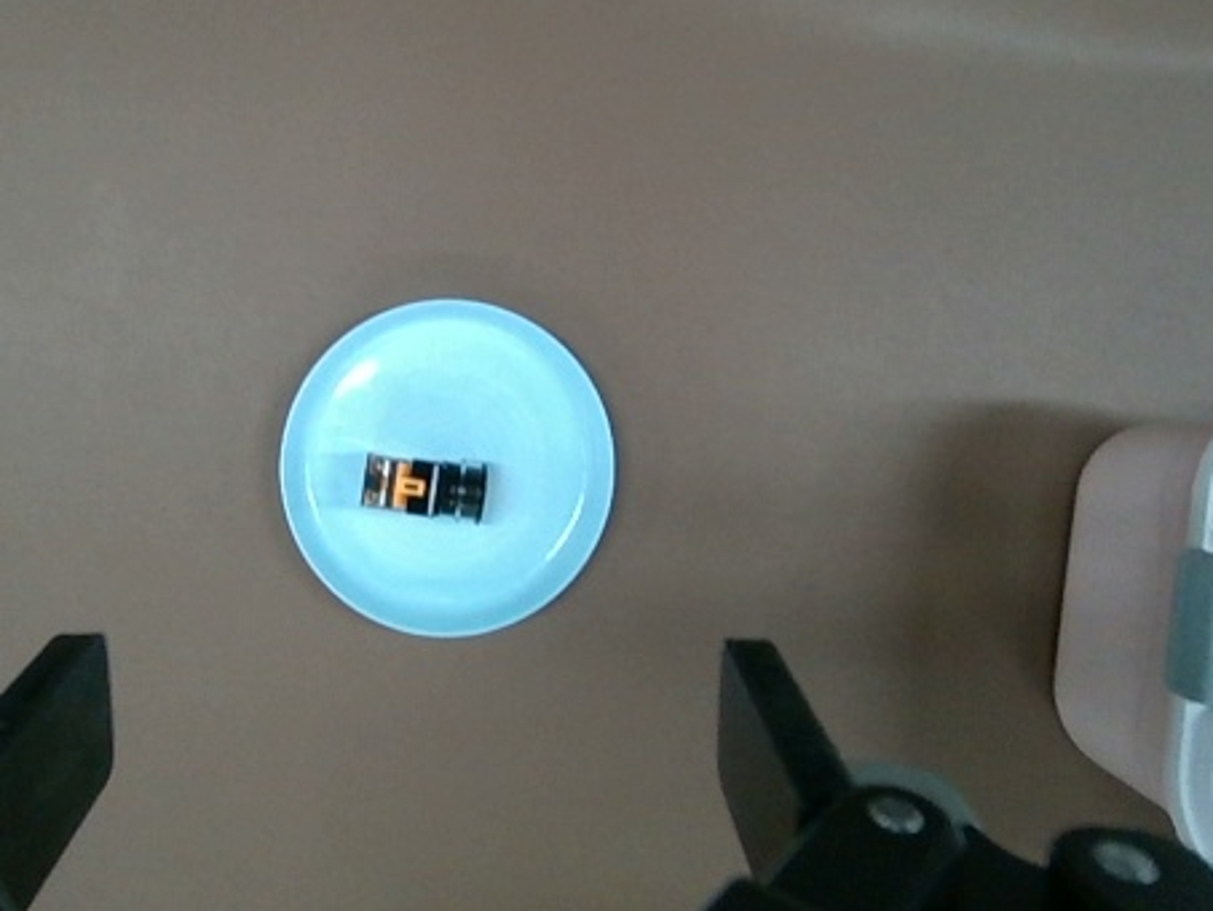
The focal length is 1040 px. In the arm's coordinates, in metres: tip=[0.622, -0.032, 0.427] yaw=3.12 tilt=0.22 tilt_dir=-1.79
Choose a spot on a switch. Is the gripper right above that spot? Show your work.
Switch: pixel (427, 491)
Where the gripper would land: (431, 513)
Error right in the picture ≈ -0.002 m
Error up in the picture ≈ 0.012 m
Picture right, in the arm's axes = (cos(yaw), sin(yaw)) = (cos(3.12), sin(3.12)) = (-1.000, 0.022)
Picture up, in the arm's axes = (-sin(yaw), cos(yaw)) = (-0.022, -1.000)
Move = error right × picture right + error up × picture up = -0.002 × (-1.000, 0.022) + 0.012 × (-0.022, -1.000) = (0.002, -0.012) m
New position = tip + move = (0.622, -0.032) + (0.002, -0.012) = (0.624, -0.044) m
Length of the move = √(0.002² + (-0.012)²) = 0.012 m
Lined up (within 0.02 m)? 0.012 < 0.02, so yes
